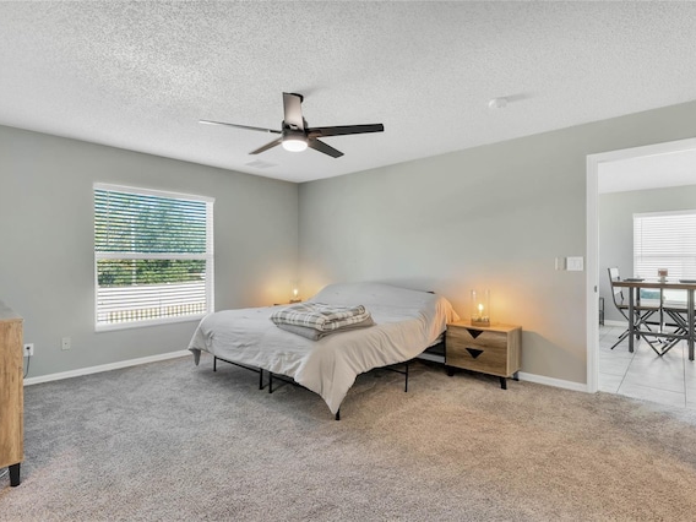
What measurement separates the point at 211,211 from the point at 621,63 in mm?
4424

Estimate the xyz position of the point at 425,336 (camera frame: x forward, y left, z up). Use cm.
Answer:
(380, -75, -73)

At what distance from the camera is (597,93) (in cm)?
288

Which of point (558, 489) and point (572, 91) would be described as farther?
point (572, 91)

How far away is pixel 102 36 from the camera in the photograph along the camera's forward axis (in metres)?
2.14

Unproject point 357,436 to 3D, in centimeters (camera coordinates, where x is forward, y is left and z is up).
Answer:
(261, -6, -117)

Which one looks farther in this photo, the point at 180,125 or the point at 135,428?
the point at 180,125

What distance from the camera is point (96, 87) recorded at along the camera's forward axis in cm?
276

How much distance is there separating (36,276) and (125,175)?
1.34 metres

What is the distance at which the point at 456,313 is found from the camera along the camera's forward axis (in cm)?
440

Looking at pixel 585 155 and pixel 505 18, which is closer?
pixel 505 18

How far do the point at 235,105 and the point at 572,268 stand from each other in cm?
326

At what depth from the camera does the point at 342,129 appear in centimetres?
253

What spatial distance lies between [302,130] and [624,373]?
4.04 metres

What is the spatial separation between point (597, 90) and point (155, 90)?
3167 mm

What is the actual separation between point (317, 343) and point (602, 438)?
2.01 metres

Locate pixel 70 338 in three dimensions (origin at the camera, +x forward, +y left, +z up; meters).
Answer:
(3.93, 2.78, -0.78)

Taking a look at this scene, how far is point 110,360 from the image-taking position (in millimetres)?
4206

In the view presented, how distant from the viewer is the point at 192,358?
468cm

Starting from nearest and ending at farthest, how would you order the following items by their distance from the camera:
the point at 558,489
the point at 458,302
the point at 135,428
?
the point at 558,489
the point at 135,428
the point at 458,302

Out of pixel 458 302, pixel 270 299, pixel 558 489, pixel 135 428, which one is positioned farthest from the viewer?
pixel 270 299

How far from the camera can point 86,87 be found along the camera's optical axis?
9.05ft

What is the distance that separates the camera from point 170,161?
4685 millimetres
